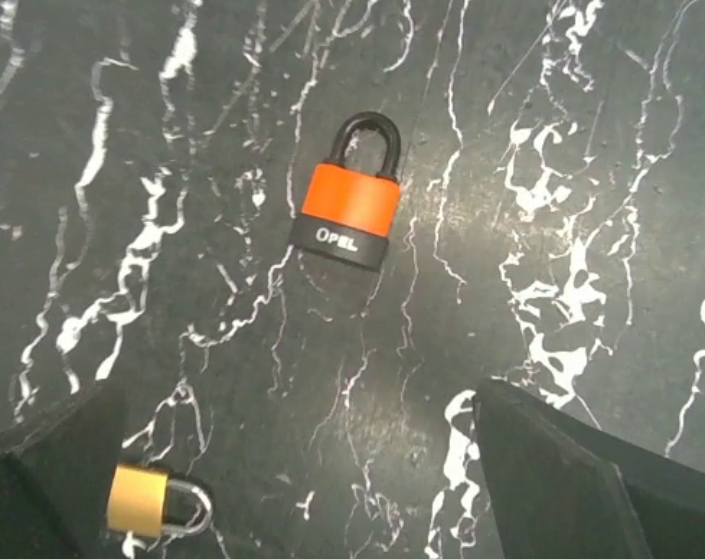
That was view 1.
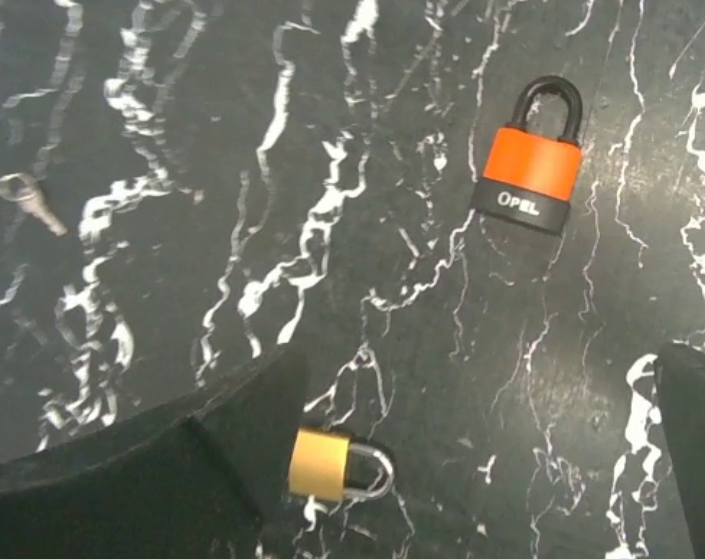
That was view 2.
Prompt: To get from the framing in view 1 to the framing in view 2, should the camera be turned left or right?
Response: left

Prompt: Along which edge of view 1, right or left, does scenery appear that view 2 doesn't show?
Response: right

